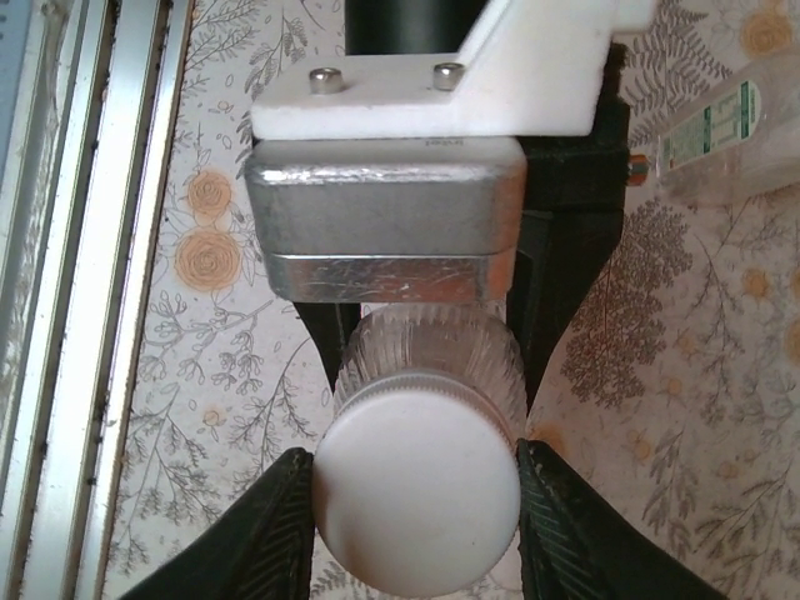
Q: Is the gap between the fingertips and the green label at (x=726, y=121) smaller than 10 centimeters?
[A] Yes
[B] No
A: B
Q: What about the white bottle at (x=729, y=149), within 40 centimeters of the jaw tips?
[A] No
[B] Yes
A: B
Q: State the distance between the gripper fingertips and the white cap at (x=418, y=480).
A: 0.8 centimeters.
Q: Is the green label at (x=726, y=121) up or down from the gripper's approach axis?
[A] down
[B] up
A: B
